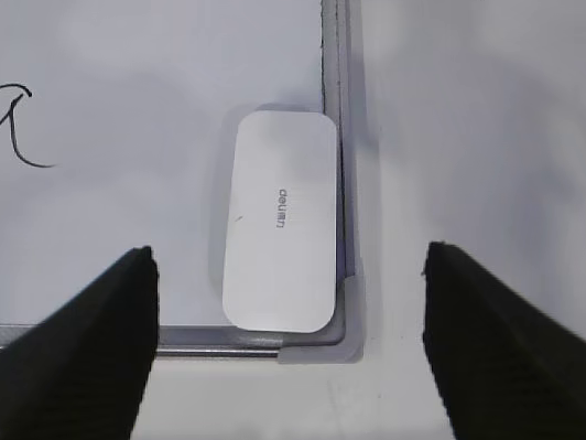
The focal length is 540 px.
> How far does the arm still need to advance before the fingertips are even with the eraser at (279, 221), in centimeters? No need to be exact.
About 16 centimeters
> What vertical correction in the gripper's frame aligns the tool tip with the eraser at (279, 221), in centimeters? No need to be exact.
Down: 8 centimeters
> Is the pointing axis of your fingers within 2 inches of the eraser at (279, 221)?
No
